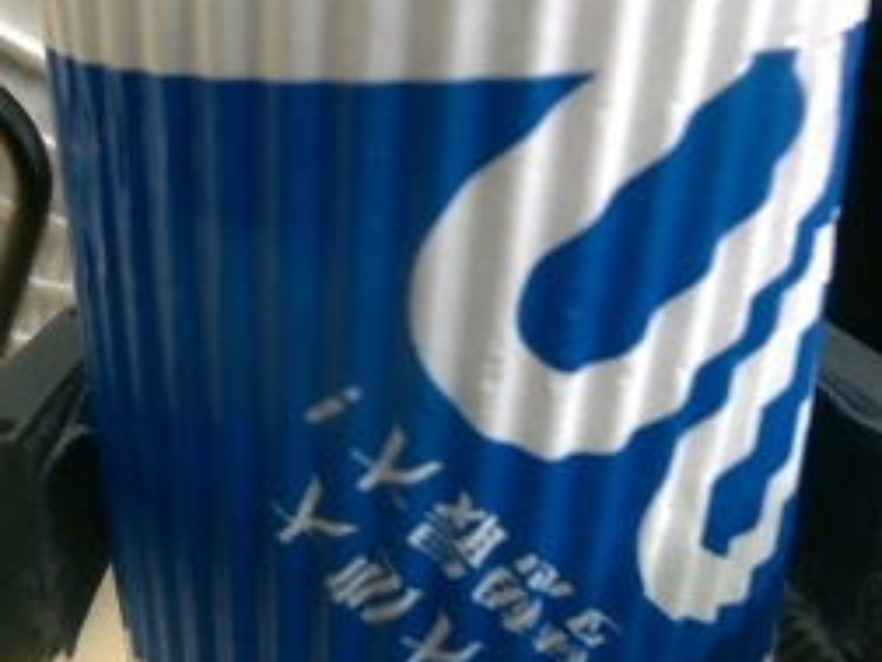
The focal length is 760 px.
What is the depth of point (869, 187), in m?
0.992
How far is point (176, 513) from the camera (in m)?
0.061
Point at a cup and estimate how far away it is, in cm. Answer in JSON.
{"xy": [449, 299], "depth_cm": 4.8}
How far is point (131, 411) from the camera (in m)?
0.061
